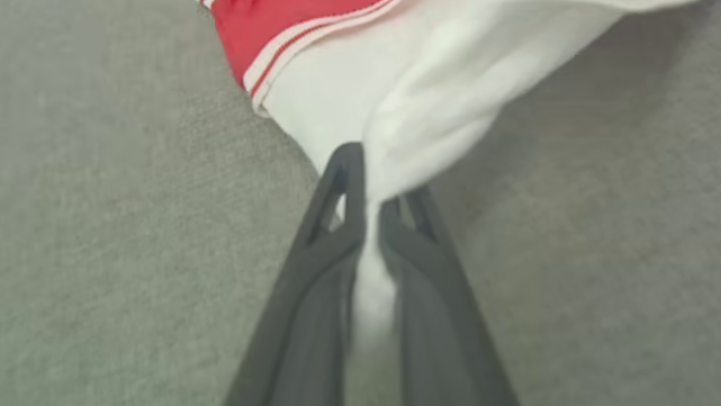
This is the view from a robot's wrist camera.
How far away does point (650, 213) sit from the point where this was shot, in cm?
13.9 centimetres

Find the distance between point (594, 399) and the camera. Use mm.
125 millimetres

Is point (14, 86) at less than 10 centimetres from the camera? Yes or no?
no

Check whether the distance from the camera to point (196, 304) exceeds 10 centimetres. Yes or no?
yes

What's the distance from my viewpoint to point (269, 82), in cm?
19.1 centimetres

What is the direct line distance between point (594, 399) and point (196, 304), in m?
0.104 metres

